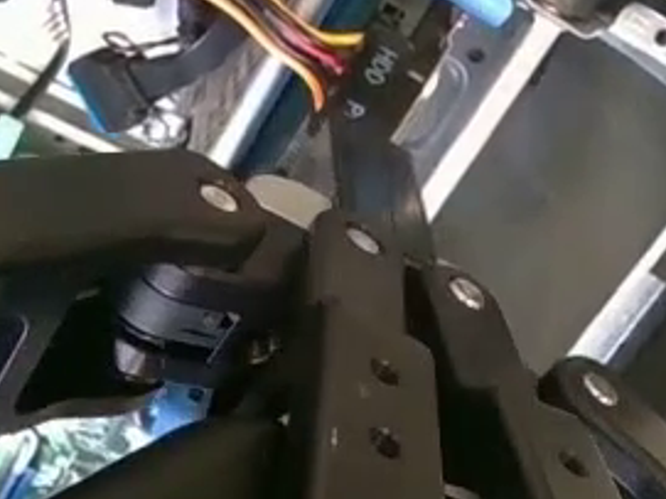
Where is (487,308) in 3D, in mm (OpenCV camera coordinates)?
(19, 7, 121)

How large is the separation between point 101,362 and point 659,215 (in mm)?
123

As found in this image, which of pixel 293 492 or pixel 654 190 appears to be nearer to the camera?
pixel 293 492

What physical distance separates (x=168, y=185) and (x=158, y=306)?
1.3 cm

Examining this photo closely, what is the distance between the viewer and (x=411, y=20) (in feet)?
0.573

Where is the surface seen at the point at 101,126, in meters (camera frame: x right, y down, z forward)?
(-0.066, -0.035, 0.276)

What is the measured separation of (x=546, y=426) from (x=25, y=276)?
0.053 m

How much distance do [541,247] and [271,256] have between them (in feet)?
0.496

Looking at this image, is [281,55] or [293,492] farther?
[281,55]

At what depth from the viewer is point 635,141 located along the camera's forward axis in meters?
0.228

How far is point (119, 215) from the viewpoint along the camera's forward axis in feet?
0.324

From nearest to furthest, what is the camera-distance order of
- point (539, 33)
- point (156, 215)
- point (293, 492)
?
point (293, 492) < point (156, 215) < point (539, 33)

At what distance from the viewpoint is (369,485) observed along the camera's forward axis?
7.8 cm

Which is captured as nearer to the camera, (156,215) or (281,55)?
(156,215)

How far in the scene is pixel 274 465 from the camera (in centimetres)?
8.5

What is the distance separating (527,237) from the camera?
268mm

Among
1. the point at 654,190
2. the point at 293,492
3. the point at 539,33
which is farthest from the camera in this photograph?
the point at 654,190

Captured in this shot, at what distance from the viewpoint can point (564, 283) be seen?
223 millimetres

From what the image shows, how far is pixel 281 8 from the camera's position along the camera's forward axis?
0.569 ft

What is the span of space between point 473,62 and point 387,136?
1.29 inches

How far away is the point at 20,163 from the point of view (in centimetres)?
9.8

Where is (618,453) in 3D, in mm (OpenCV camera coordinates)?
(32, 23, 110)

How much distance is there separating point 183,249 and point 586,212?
15.4cm
